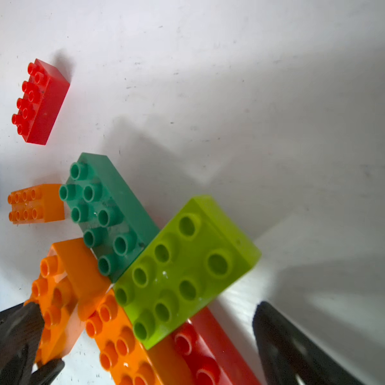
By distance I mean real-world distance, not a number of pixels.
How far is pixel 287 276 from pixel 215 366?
0.164 ft

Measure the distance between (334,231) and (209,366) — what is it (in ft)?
0.251

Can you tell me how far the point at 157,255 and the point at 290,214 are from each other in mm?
63

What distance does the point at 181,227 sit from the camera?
86 millimetres

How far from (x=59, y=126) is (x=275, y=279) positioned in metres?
0.200

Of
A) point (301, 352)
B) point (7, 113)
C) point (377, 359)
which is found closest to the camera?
point (301, 352)

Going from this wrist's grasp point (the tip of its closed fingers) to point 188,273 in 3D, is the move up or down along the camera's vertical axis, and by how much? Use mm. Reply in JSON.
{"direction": "up", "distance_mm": 20}

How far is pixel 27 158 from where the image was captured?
20.6cm

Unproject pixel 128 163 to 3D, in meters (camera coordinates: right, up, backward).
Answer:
(-0.046, 0.019, -0.146)

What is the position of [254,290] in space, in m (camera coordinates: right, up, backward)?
(0.029, -0.045, -0.117)

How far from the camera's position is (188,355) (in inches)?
4.10

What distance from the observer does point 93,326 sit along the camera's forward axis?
0.111 m

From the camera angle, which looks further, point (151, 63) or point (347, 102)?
point (151, 63)

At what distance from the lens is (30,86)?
0.164 m

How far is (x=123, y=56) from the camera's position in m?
0.145

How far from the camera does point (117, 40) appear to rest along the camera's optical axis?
0.482 ft

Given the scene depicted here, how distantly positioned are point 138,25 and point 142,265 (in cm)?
14.2

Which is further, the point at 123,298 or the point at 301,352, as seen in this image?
the point at 123,298

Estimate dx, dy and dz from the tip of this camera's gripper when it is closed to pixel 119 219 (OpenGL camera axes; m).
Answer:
(-0.018, 0.037, -0.012)

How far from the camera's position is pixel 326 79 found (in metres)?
0.102

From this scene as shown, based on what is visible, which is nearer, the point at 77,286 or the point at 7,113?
the point at 77,286

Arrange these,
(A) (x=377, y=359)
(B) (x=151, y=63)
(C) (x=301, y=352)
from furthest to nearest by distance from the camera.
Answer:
1. (B) (x=151, y=63)
2. (A) (x=377, y=359)
3. (C) (x=301, y=352)

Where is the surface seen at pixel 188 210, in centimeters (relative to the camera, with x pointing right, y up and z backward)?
(-0.2, -0.7, -8.6)

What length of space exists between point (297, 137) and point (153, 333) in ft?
0.334

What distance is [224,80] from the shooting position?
11.8 centimetres

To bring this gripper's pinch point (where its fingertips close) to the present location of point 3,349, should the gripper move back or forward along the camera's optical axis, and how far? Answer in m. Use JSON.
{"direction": "back", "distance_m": 0.033}

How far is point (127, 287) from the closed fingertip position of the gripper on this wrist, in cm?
1.4
